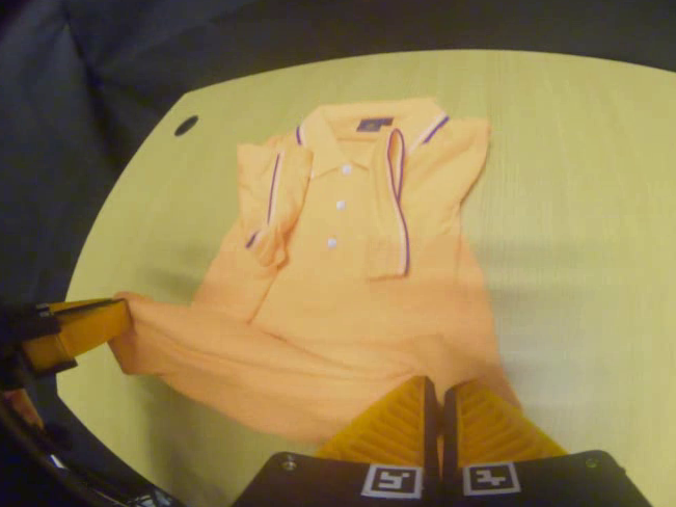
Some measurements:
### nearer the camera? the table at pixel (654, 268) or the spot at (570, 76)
The table at pixel (654, 268).

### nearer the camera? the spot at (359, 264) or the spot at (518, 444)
The spot at (518, 444).

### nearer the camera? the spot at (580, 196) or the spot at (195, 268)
The spot at (580, 196).

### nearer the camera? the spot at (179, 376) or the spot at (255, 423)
The spot at (255, 423).

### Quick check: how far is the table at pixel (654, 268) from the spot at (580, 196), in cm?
10.3 centimetres.

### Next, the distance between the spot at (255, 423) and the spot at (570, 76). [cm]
58.3 centimetres.

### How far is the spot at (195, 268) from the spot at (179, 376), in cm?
14.0 centimetres.

